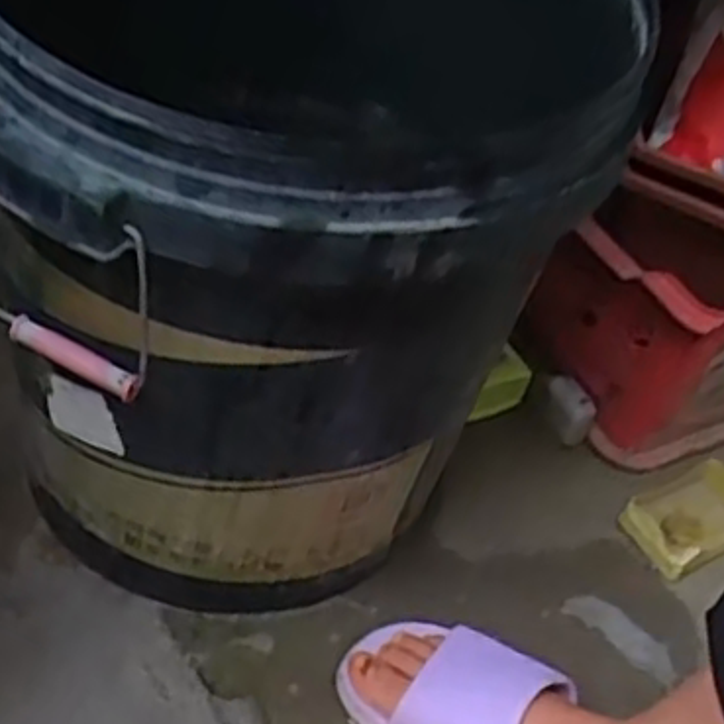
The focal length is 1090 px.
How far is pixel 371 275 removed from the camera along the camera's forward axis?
509 millimetres

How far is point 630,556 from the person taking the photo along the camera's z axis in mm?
885

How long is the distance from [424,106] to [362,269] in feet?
1.29

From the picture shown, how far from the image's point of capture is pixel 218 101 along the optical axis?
33.53 inches

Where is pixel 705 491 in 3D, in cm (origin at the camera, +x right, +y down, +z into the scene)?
(26.9, 10.6, 91.3)

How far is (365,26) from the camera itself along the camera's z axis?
0.81 meters

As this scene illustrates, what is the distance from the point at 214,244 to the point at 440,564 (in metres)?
0.41

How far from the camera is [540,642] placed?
81.1 centimetres

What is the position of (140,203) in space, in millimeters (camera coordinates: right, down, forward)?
(-98, -70, 484)

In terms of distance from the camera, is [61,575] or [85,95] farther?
[61,575]

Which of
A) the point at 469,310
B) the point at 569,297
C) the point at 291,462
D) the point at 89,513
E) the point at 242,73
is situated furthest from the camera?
the point at 569,297

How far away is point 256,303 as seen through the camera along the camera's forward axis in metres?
0.52

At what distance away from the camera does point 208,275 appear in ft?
1.66

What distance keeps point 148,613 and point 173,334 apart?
280 mm

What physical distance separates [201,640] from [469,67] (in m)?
0.45

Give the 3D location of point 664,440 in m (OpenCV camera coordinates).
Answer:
(0.243, 0.067, 0.939)

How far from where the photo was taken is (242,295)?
0.52m

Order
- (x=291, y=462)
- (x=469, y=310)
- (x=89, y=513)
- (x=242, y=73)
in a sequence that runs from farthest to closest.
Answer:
(x=242, y=73)
(x=89, y=513)
(x=291, y=462)
(x=469, y=310)

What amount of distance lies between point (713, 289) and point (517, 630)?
0.940 ft

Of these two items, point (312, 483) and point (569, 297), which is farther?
point (569, 297)

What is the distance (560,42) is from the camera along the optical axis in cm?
77.9

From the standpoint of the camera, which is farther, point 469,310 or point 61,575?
point 61,575

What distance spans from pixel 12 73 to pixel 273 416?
0.725 feet
